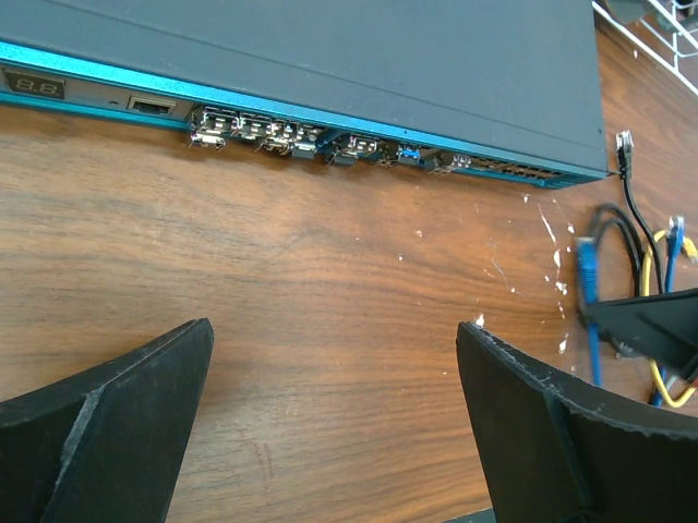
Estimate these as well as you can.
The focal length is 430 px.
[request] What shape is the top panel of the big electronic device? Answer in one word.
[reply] Rectangular
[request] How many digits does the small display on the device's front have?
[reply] Two digits
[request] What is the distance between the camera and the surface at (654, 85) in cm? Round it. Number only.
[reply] 48
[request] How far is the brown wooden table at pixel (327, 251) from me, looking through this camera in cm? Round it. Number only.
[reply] 22
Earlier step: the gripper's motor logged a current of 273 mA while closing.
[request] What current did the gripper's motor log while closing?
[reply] The gripper's motor logged 273 mA while closing.
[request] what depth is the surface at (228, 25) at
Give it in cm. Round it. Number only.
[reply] 16
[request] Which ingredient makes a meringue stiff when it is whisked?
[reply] Egg whites
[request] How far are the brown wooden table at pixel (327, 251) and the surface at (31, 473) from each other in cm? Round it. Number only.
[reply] 17
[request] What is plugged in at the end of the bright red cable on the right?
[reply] There is no bright red cable on the right; the cables there are blue, yellow and black.
